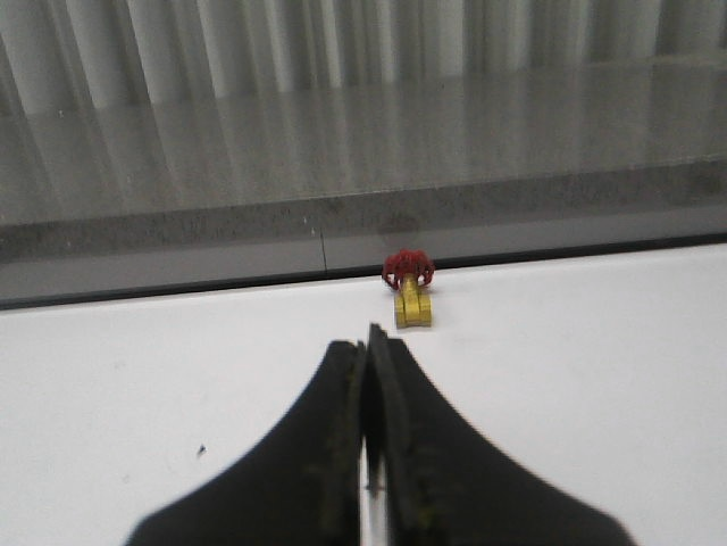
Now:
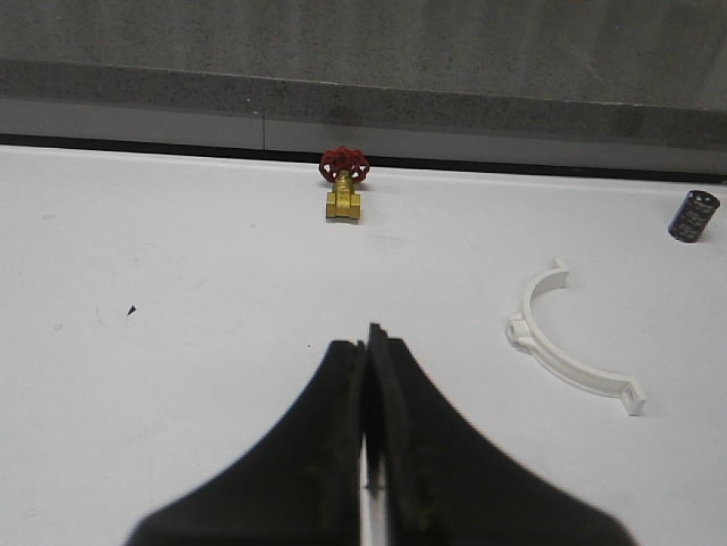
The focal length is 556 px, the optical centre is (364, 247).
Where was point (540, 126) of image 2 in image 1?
[609, 201]
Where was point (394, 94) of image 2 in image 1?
[448, 193]
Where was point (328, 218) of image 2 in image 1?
[399, 329]
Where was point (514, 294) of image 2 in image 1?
[626, 378]
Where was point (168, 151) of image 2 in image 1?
[234, 286]
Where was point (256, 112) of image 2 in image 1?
[313, 231]
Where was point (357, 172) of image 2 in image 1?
[422, 275]
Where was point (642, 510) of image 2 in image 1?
out of view
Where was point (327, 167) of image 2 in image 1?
[391, 276]
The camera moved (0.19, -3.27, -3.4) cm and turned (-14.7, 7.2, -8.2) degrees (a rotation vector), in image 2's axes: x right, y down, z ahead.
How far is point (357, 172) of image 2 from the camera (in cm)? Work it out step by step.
In image 1: (422, 275)
Lens distortion: small
Without the rotation = (422, 275) rotated by (14.7, -7.2, 8.2) degrees = (358, 134)
Disparity in y = 134 - 172 = -38 px
Pixels from centre = 134 - 247 = -113 px
Depth = (focal length * move down - pixels from centre * move ahead) / disparity = (556 * (-3.27) - (-113) * (-3.4)) / (-38) = (-1818.12 - 384.2) / (-38) = -2202.32 / (-38) = 58.0 cm
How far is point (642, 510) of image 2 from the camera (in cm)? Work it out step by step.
In image 1: out of view, so can't triangulate
Depth by eye ≈ 35.1 cm
